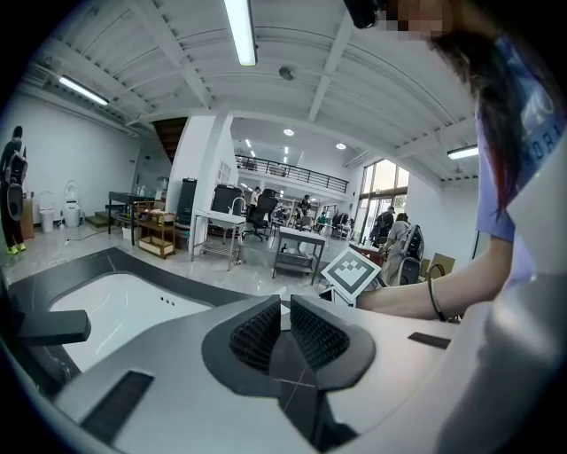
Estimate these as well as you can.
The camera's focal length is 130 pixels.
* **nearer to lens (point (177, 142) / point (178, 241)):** Point (178, 241).
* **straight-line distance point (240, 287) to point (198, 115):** 334 cm.
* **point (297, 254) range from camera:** 222 cm.
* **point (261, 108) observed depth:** 186 cm.
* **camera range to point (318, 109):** 165 cm.
